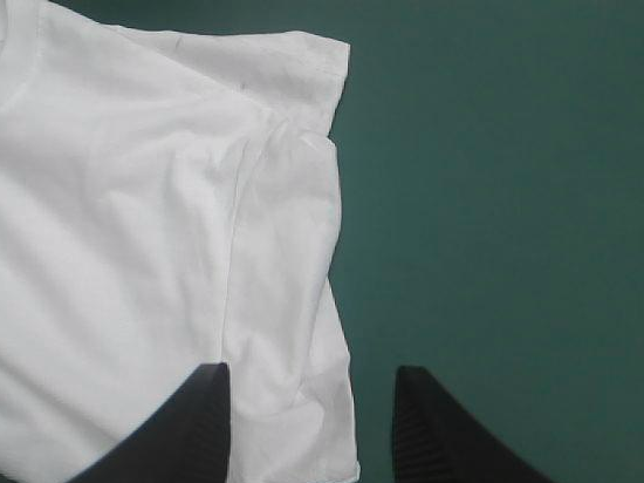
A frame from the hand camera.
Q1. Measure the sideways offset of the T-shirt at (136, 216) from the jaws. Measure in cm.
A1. left: 10.9 centimeters

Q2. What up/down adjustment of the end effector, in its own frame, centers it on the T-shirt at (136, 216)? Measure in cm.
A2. down: 3.4 centimeters

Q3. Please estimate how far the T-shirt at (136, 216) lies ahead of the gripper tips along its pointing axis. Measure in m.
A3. about 0.247 meters

